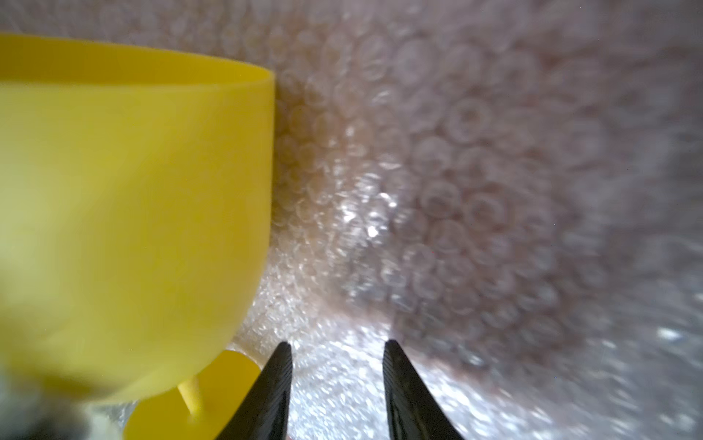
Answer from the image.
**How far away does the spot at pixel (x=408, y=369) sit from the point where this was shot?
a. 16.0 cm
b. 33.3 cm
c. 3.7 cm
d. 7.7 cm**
d

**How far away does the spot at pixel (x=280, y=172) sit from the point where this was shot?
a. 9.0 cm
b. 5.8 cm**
a

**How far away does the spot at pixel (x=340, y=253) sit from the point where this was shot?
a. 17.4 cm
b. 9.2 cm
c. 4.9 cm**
b

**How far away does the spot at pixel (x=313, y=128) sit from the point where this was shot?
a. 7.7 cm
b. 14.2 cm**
a

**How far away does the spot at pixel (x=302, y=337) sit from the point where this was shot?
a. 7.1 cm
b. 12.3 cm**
b

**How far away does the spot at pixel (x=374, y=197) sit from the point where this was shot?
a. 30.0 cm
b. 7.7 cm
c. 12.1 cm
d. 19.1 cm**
b

